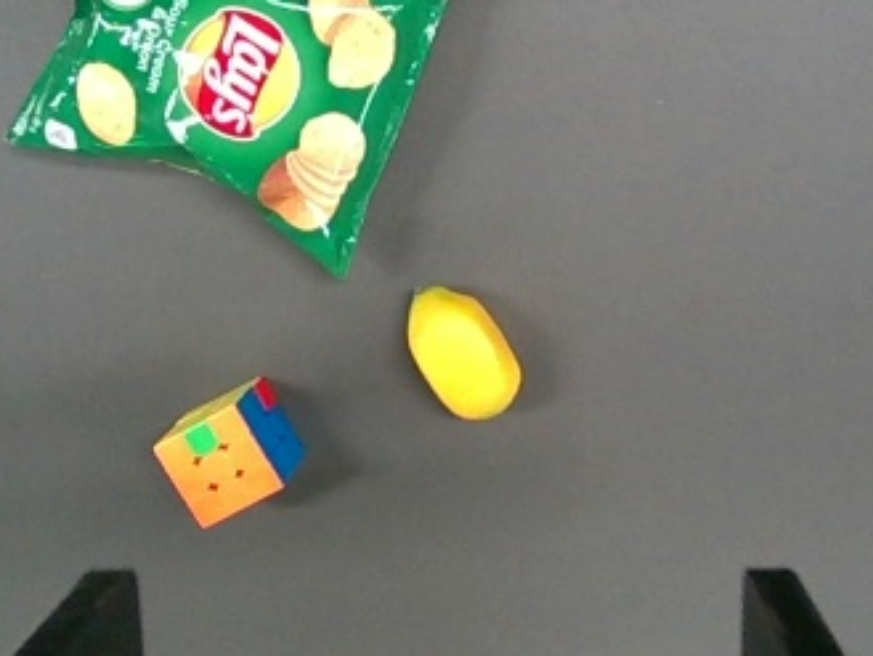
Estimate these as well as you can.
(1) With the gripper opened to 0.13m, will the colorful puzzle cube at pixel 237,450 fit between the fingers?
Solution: Yes.
